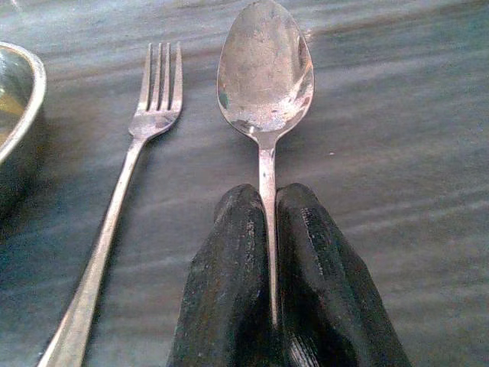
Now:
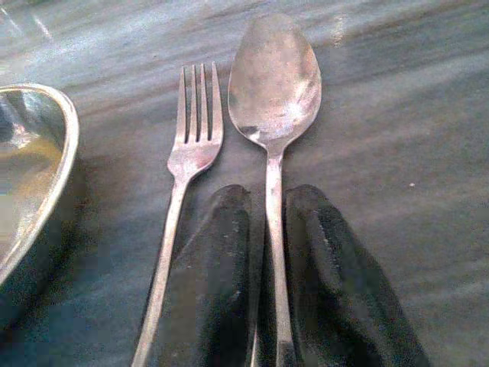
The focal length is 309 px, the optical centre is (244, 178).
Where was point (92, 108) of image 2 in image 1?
[58, 76]
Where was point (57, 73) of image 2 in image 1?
[25, 40]
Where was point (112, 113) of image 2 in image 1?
[80, 81]
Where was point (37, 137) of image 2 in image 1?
[2, 92]
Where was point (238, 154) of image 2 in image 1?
[193, 123]
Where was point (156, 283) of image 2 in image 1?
[105, 222]
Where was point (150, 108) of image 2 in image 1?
[116, 79]
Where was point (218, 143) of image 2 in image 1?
[177, 112]
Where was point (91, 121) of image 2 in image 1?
[56, 87]
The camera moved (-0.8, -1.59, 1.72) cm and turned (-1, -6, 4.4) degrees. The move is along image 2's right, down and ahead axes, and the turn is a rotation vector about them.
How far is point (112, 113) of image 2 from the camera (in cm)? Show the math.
In image 1: (80, 81)
Lens distortion: small
Without the rotation = (80, 81) rotated by (1, 6, -4.4) degrees = (112, 91)
Parallax in y = 91 - 113 = -22 px
Pixels from centre = 91 - 178 = -87 px
Depth = (focal length * move down - pixels from centre * move ahead) / parallax = (309 * (-1.59) - (-87) * 1.72) / (-22) = (-491.31 - (-149.64)) / (-22) = -341.67 / (-22) = 15.5 cm
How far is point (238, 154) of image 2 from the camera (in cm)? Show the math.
In image 1: (193, 123)
Lens distortion: small
Without the rotation = (193, 123) rotated by (1, 6, -4.4) degrees = (221, 121)
Parallax in y = 121 - 154 = -33 px
Pixels from centre = 121 - 178 = -57 px
Depth = (focal length * move down - pixels from centre * move ahead) / parallax = (309 * (-1.59) - (-57) * 1.72) / (-33) = (-491.31 - (-98.04)) / (-33) = -393.27 / (-33) = 11.9 cm
